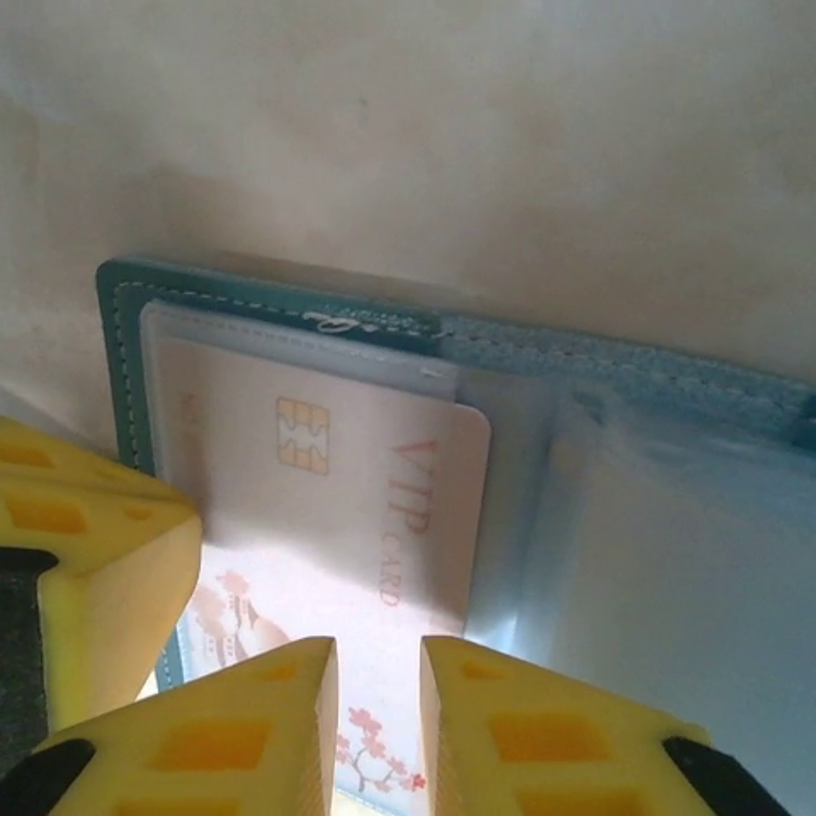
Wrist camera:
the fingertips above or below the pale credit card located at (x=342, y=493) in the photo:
Below
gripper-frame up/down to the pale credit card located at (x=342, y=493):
Up: 1.9 cm
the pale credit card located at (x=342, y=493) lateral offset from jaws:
Left: 0.5 cm
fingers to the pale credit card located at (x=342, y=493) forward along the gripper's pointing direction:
1.6 cm
